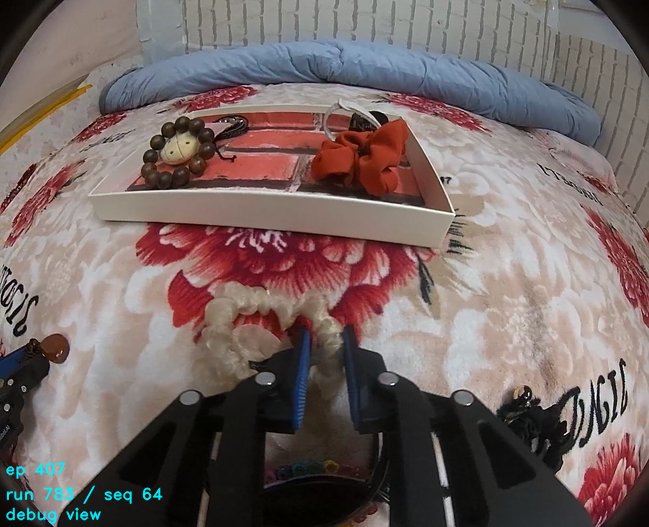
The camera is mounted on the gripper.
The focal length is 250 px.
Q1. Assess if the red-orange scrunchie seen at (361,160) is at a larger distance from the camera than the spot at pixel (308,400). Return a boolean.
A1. True

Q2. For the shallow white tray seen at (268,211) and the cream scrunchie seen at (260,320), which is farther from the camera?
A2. The shallow white tray

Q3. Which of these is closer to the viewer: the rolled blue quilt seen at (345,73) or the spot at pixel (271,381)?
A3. The spot at pixel (271,381)

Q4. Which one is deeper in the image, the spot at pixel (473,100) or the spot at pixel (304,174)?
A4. The spot at pixel (473,100)

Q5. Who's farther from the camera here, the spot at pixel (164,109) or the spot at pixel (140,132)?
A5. The spot at pixel (164,109)

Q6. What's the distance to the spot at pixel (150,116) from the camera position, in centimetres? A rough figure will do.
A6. 46 centimetres

